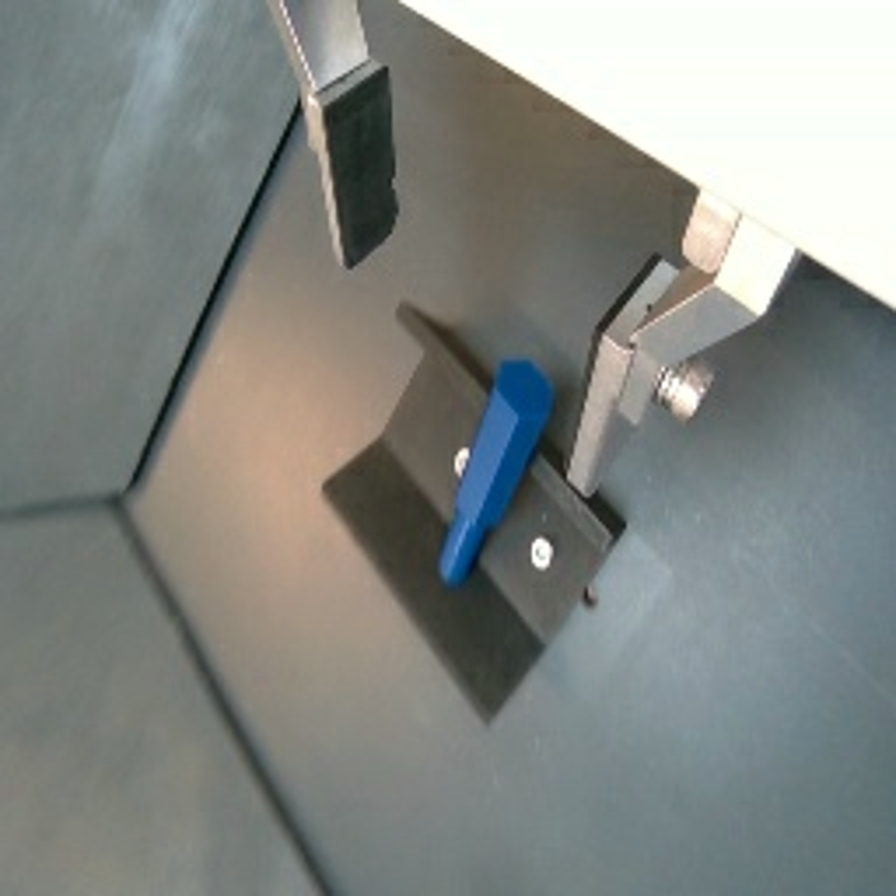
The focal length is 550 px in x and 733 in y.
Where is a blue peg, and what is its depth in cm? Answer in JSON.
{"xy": [519, 407], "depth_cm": 18.7}
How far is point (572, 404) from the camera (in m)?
0.263
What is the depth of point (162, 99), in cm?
31.6
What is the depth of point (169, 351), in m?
0.364
